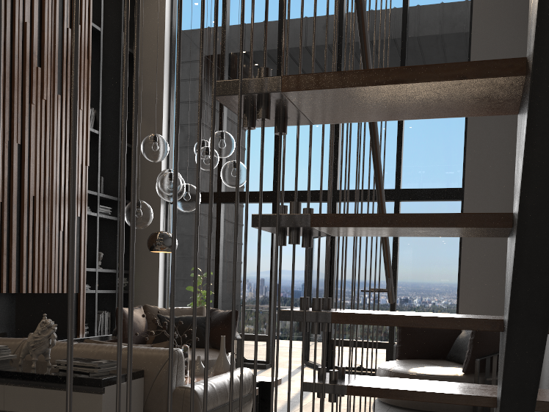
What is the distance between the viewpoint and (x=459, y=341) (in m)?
6.76

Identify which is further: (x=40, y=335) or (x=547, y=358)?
(x=547, y=358)

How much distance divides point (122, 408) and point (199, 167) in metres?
2.35

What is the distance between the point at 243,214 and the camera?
9465 millimetres

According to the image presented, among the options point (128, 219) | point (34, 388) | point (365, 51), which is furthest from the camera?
point (128, 219)

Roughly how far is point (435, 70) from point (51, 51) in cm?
738

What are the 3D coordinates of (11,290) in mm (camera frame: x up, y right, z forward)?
(-899, -2830, 6827)

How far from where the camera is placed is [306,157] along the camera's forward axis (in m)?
9.28

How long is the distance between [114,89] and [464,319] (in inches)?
340

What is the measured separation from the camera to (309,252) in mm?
9727

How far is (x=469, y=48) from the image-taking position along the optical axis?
28.5 ft

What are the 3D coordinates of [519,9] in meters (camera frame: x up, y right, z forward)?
(2.36, 2.98, 8.40)

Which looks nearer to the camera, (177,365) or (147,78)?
(177,365)

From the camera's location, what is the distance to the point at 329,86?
120 cm

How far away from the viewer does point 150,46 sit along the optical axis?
9.95 metres

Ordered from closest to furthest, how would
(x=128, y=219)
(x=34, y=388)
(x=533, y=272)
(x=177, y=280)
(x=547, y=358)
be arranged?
(x=533, y=272) < (x=34, y=388) < (x=128, y=219) < (x=547, y=358) < (x=177, y=280)

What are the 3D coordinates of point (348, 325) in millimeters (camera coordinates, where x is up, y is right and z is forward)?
(-1647, 1025, 8780)

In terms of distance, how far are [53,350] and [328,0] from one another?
2622 millimetres

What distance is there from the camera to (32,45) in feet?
24.4

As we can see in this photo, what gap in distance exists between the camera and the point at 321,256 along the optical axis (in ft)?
30.5

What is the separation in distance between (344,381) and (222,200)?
25.2 feet

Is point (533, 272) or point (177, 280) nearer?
point (533, 272)

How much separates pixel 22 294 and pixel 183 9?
4969 mm
